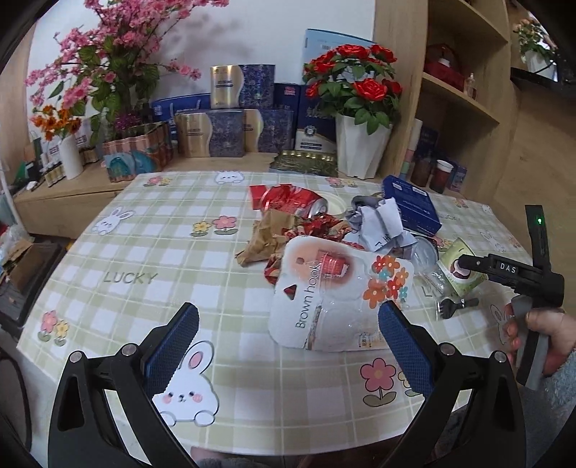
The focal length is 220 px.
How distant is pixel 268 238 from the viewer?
10.49 inches

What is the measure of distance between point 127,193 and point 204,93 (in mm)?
531

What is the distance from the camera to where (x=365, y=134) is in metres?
0.527

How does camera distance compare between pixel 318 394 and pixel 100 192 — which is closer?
pixel 318 394

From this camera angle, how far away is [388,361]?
0.639ft

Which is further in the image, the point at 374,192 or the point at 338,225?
the point at 374,192

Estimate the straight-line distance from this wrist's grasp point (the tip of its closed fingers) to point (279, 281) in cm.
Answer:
7.1

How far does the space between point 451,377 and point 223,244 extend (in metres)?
0.314

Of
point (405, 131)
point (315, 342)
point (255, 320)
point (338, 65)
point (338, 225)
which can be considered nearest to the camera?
point (315, 342)

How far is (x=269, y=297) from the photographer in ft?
0.841

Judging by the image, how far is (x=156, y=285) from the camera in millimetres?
247

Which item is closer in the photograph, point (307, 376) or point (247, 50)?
point (307, 376)

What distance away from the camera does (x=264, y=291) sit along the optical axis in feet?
0.862

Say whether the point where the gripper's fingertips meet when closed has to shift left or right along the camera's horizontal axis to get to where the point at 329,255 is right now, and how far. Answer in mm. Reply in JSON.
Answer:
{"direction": "right", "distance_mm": 40}

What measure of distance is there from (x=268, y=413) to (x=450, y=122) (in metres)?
1.153

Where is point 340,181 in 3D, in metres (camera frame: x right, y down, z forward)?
(0.135, -0.144, 0.531)

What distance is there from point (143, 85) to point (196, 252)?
2.867ft

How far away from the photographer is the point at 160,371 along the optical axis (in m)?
0.064

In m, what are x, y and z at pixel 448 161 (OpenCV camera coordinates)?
(0.677, -0.324, 0.701)

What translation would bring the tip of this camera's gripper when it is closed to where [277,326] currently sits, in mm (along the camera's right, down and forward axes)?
(-9, 49, 71)

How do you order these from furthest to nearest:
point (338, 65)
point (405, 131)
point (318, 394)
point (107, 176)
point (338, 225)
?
point (107, 176)
point (405, 131)
point (338, 65)
point (338, 225)
point (318, 394)

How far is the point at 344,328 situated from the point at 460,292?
0.191 meters

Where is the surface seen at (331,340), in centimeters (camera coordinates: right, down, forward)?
(4.4, 10.0, 20.2)

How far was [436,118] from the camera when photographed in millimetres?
729

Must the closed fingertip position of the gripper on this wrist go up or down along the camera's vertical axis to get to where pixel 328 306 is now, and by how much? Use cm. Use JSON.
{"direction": "down", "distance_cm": 3.0}

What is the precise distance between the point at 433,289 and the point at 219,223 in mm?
362

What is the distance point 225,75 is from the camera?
0.550 meters
